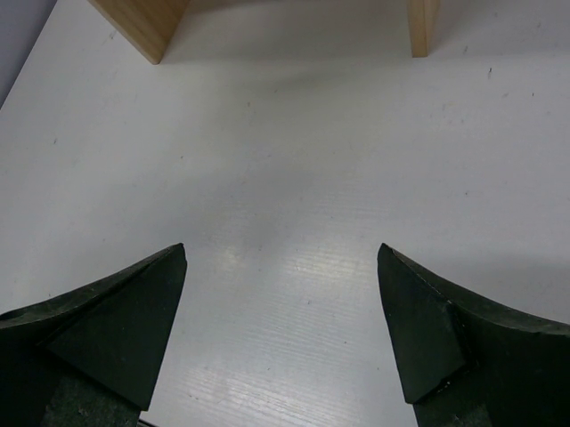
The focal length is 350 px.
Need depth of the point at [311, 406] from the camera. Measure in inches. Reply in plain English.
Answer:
The camera sees the point at [311, 406] at a depth of 11.0 inches.
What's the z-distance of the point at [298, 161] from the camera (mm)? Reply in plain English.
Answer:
Relative to the camera, the point at [298, 161] sits at a depth of 365 millimetres.
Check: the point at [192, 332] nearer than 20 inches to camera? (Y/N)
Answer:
Y
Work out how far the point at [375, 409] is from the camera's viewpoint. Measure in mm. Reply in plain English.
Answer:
The depth of the point at [375, 409] is 263 millimetres.
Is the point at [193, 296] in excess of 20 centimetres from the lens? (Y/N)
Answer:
Y
